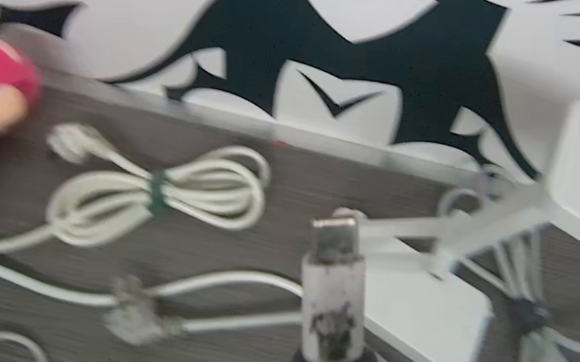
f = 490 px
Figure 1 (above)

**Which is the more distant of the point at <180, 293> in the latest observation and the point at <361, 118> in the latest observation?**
the point at <361, 118> in the latest observation

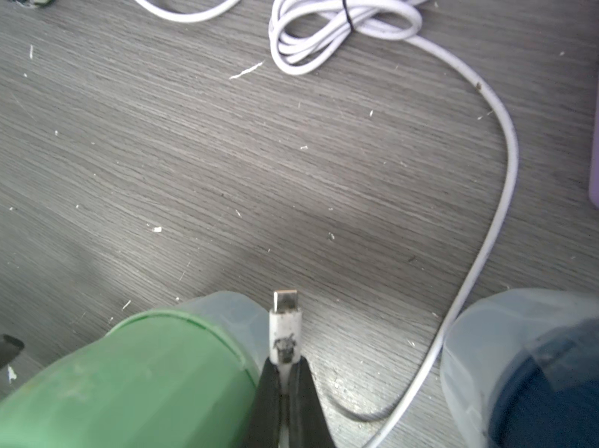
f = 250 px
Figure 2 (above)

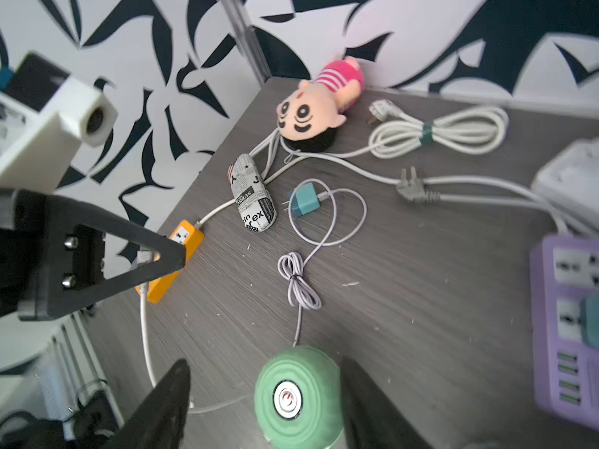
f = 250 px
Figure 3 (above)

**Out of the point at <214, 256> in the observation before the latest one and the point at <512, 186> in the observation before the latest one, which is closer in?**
the point at <512, 186> in the observation before the latest one

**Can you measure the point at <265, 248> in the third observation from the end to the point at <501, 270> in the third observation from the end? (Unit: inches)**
8.1 inches

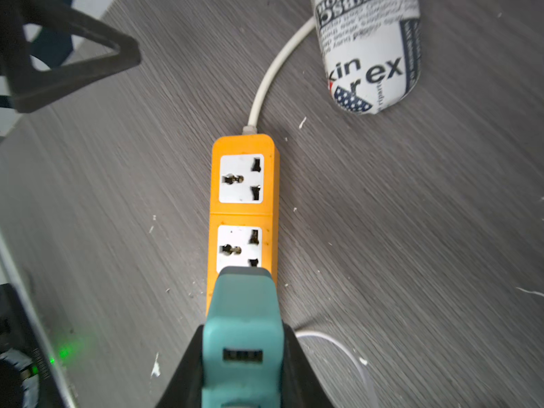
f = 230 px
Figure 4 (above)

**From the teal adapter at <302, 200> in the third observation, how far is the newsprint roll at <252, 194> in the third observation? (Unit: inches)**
3.7 inches

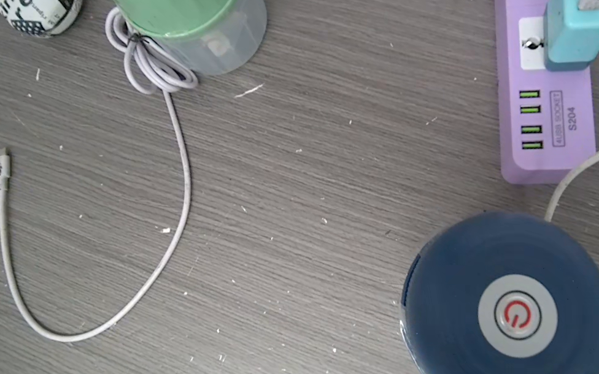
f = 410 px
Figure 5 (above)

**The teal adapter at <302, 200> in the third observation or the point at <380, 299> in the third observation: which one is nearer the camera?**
the point at <380, 299> in the third observation

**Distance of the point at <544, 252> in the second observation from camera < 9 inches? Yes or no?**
yes

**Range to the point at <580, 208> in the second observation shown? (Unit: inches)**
5.1 inches

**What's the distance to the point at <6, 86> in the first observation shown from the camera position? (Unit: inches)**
16.6 inches

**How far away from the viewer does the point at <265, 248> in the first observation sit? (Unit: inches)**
17.4 inches

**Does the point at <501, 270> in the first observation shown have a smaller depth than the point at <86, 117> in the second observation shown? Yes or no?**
no

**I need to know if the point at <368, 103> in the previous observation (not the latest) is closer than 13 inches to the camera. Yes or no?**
yes

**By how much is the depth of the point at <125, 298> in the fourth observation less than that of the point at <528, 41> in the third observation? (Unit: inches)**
6.5 inches

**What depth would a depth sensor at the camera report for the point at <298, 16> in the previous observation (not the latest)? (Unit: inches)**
8.0 inches

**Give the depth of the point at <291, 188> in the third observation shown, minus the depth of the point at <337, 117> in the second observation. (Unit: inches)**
12.7 inches

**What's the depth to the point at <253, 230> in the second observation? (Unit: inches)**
6.4 inches

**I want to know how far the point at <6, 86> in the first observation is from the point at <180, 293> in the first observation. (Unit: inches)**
8.3 inches

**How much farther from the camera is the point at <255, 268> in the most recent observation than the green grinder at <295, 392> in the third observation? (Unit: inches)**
3.0 inches

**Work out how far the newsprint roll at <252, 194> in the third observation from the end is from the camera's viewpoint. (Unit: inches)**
17.4 inches

